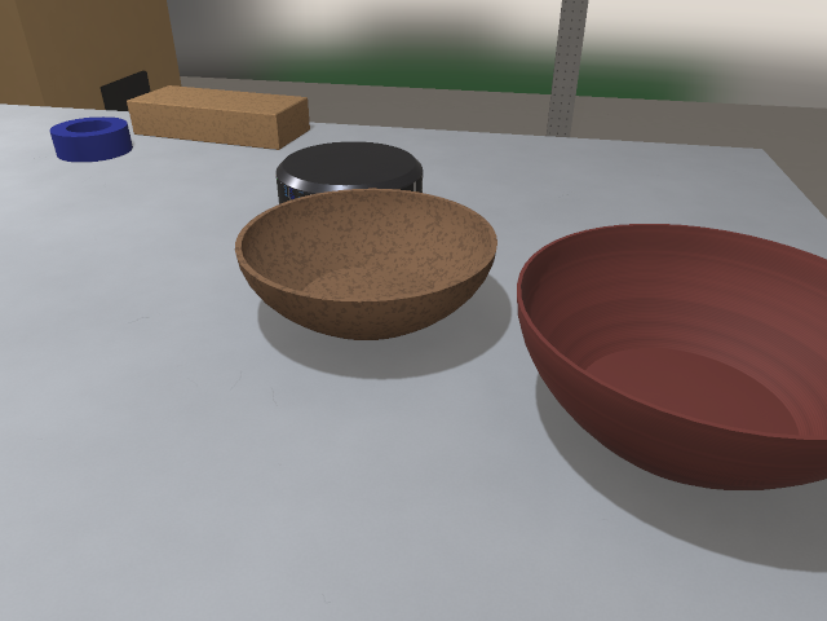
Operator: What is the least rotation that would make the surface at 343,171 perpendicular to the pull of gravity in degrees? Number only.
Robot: 0
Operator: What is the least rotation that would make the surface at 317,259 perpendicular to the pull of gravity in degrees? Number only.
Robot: 41
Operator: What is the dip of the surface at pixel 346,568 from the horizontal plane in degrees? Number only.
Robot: 0
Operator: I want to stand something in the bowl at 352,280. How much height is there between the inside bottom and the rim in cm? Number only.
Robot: 3.2
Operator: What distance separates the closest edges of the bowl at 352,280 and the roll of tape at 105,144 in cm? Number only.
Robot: 23.9
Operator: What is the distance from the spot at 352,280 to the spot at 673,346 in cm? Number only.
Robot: 14.8
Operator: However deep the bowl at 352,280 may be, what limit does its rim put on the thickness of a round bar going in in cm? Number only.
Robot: 10.8
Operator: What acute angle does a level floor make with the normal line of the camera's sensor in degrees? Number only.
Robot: 32
